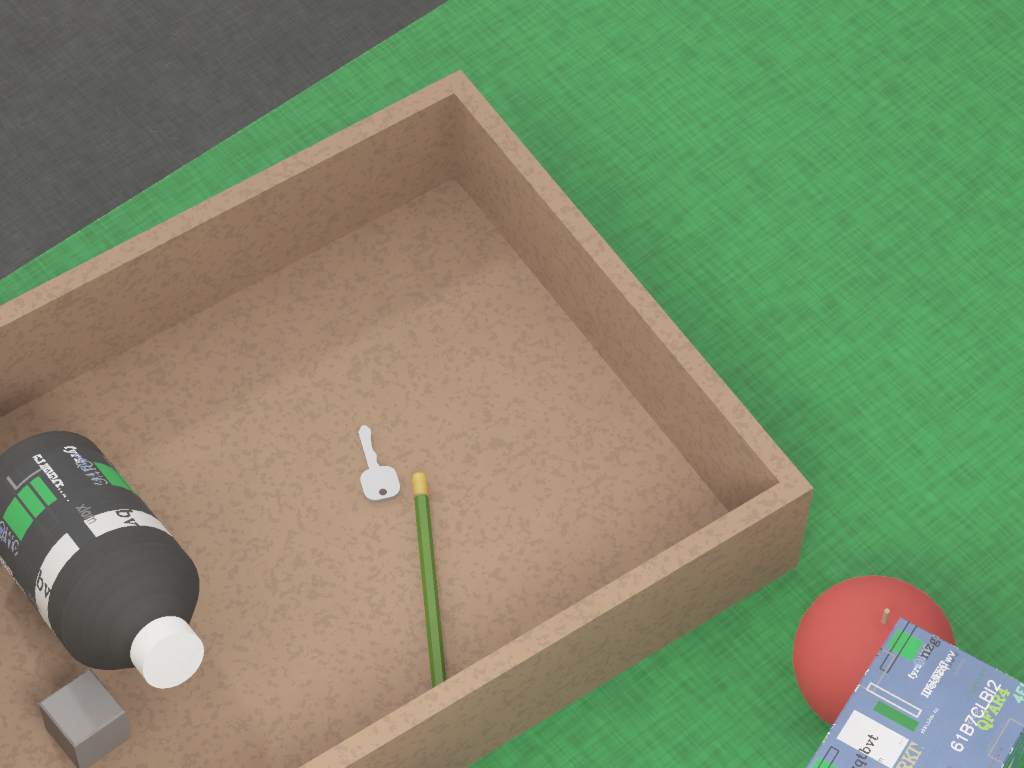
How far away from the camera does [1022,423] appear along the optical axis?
4.725 feet

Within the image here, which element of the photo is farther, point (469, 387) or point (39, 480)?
point (469, 387)

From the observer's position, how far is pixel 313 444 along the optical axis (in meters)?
1.424

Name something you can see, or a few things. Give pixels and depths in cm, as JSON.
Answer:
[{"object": "pencil", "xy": [429, 579], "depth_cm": 137.6}, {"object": "key", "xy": [376, 474], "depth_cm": 141.1}]

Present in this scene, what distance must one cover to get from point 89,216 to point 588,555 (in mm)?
983

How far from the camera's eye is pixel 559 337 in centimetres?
146.1

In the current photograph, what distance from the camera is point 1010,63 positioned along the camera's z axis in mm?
1567

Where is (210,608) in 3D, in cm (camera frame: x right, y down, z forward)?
(-14.6, 10.8, 137.3)

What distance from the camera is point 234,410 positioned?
4.705 ft

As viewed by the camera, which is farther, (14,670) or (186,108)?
(186,108)

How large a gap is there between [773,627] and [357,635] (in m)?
0.201

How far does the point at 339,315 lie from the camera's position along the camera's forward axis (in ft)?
4.810

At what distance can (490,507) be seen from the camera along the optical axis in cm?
140.6

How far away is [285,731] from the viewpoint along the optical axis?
4.390ft

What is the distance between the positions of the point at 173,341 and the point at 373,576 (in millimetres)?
173

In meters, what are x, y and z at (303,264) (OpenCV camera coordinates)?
(-0.109, -0.062, 1.483)

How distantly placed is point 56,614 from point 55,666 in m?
0.078

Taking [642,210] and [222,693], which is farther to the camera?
[642,210]
